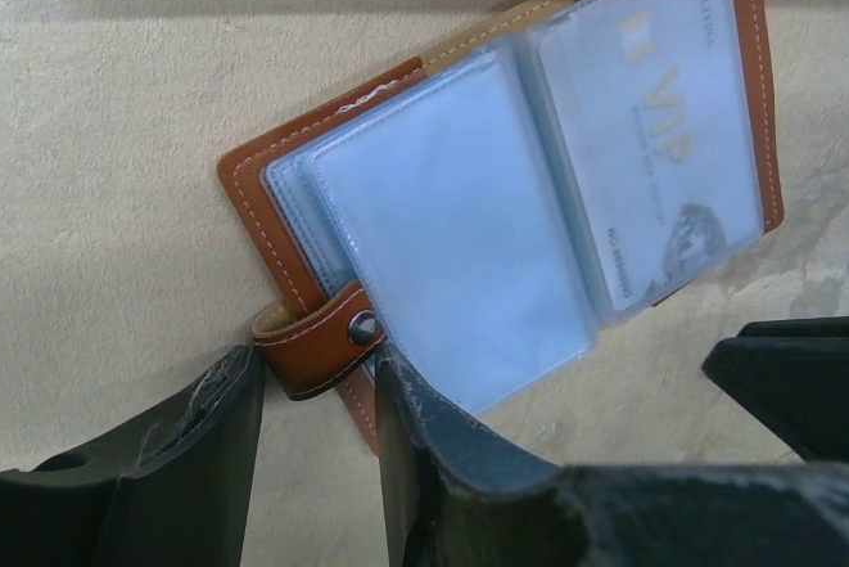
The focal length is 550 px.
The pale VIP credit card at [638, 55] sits 14.4 cm from the camera.
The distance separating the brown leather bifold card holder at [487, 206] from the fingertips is 6.0 cm.
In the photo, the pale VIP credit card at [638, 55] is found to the right of the gripper.
